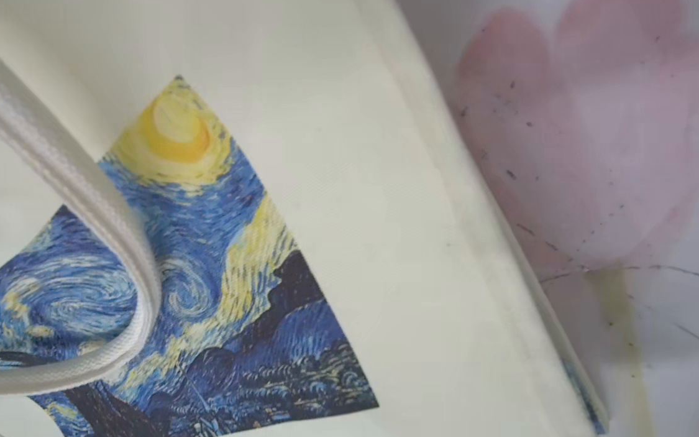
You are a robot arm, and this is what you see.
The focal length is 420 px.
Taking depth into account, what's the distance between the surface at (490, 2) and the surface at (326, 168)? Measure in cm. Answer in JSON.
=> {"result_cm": 7.5}
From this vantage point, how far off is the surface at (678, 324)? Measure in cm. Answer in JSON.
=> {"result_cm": 17.7}
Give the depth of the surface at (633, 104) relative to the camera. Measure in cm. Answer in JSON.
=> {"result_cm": 15.4}
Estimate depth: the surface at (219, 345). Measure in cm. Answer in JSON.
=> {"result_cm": 19.4}
